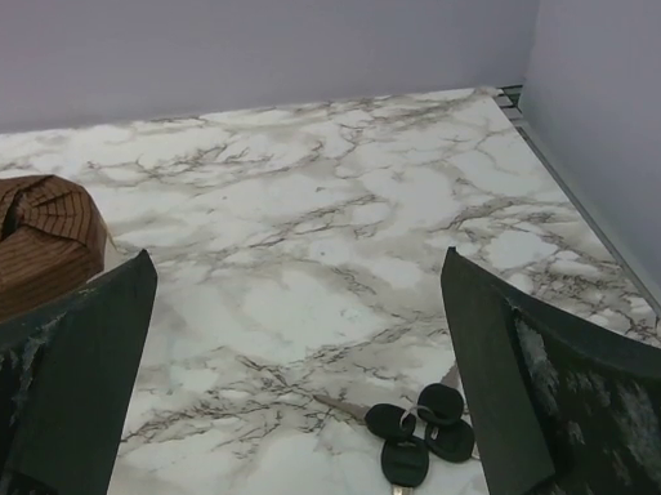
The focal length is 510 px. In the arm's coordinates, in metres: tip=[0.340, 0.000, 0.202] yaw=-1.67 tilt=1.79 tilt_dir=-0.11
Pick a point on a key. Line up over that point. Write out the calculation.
Key: at (406, 459)
Going straight down, the gripper lands: below the picture
Gap right in the picture ≈ 0.046 m
Gap up in the picture ≈ 0.031 m
Picture right, in the arm's axes = (cos(yaw), sin(yaw)) = (cos(-1.67), sin(-1.67)) = (-0.099, -0.995)
Picture up, in the arm's axes = (-sin(yaw), cos(yaw)) = (0.995, -0.099)
Move = gap right × picture right + gap up × picture up = 0.046 × (-0.099, -0.995) + 0.031 × (0.995, -0.099) = (0.026, -0.049) m
New position = tip + move = (0.340, 0.000) + (0.026, -0.049) = (0.366, -0.049) m
Distance to move = √(0.026² + (-0.049)²) = 0.055 m
Lined up already (within 0.02 m)? 0.055 ≥ 0.02, so no
